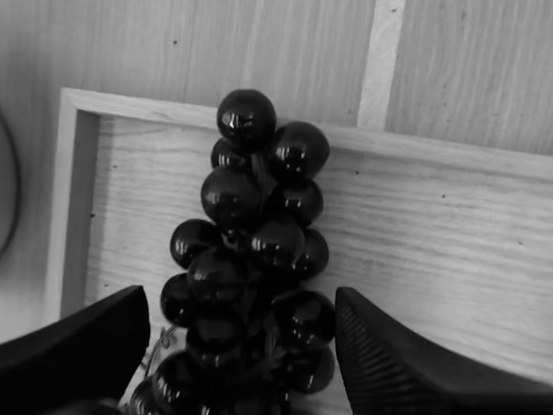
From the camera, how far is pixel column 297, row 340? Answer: About 0.114 metres
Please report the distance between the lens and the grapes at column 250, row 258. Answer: About 0.115 metres
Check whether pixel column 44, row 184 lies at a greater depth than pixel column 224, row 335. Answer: Yes
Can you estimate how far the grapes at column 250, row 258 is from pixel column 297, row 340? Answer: About 0.032 metres
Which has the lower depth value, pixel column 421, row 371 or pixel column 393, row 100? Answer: Pixel column 421, row 371
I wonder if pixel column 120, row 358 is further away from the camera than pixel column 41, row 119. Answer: No
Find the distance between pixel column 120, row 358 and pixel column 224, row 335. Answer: About 0.031 metres
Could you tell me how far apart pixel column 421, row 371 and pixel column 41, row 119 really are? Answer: About 0.198 metres
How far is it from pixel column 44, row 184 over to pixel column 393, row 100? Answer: About 0.177 metres
